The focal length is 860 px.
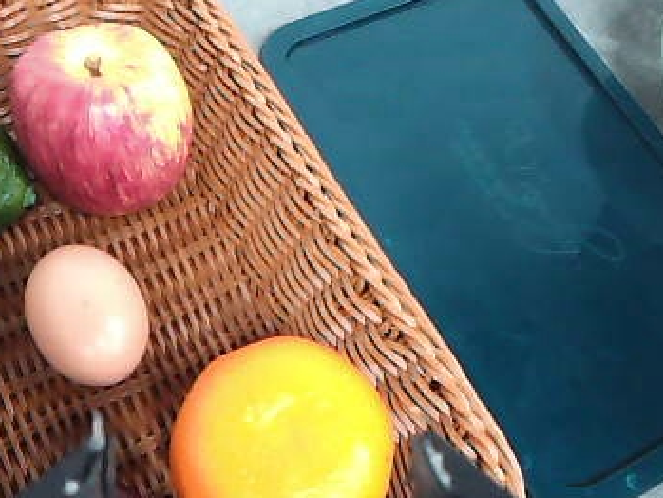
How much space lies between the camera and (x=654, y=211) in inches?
16.63

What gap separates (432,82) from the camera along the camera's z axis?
0.44 metres

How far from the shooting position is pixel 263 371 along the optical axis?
0.29 metres

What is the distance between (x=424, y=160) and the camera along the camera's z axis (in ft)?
1.37

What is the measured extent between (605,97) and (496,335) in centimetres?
15.0

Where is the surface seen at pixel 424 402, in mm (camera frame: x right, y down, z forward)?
(33, 54, 307)

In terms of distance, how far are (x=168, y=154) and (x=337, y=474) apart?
0.14 m

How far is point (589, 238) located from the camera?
0.41m

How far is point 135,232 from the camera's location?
0.37 m

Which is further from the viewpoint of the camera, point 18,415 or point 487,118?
point 487,118

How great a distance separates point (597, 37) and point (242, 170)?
0.23 m

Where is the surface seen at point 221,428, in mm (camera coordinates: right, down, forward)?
(-36, 59, 279)

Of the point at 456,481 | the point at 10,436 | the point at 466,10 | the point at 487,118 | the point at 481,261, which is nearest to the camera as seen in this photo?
the point at 456,481

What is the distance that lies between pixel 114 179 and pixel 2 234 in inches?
2.62

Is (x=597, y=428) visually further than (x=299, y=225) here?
Yes

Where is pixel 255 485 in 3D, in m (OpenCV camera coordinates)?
(-0.024, 0.075, 0.271)

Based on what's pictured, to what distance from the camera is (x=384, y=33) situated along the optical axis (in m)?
0.45

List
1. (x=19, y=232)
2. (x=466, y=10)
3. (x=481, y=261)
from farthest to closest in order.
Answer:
1. (x=466, y=10)
2. (x=481, y=261)
3. (x=19, y=232)

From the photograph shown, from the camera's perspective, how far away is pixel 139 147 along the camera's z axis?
326mm

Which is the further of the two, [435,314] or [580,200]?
[580,200]

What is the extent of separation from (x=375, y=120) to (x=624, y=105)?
12.8cm

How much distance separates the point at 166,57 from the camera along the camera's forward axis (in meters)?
0.33

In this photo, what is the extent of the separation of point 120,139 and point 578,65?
0.26m
